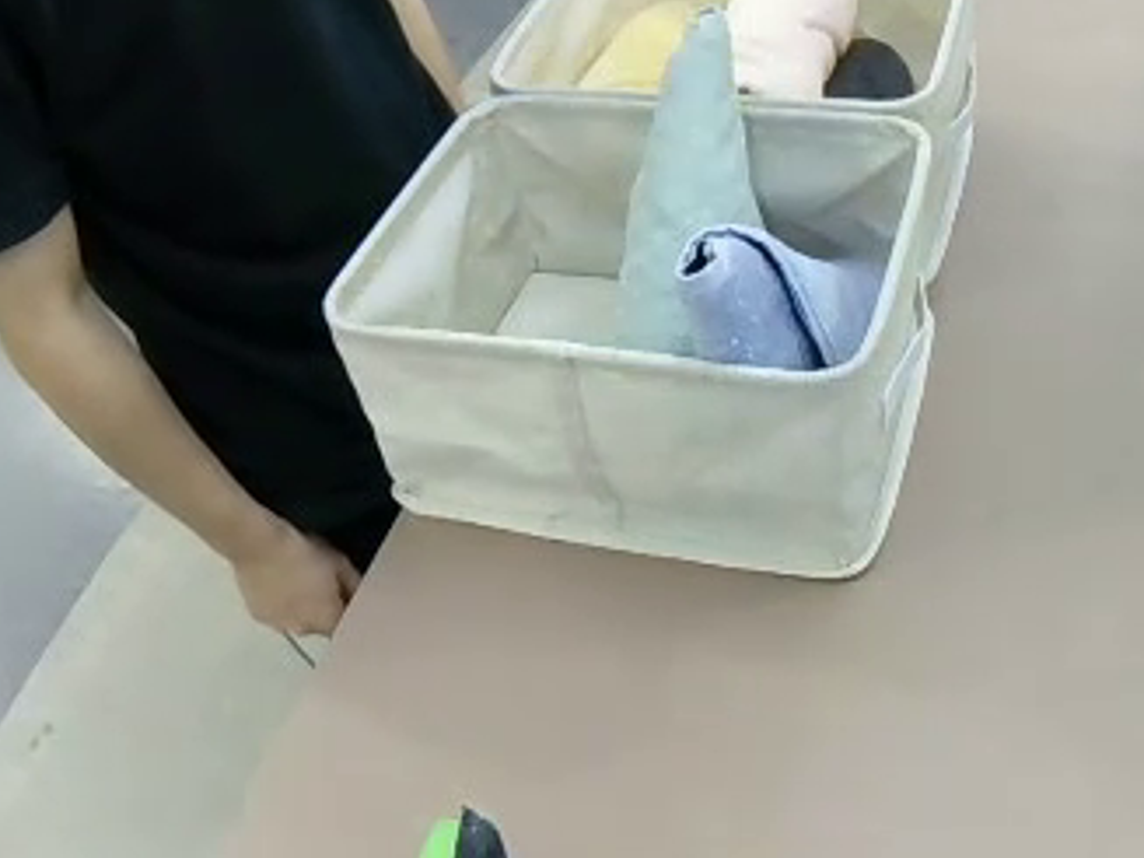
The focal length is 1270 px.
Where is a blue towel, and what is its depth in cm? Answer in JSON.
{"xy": [771, 306], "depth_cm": 56.3}
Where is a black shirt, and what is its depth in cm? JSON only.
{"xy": [117, 5], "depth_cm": 62.7}
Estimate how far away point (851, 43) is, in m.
0.864
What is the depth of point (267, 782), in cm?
59.6
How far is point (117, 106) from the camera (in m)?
0.666
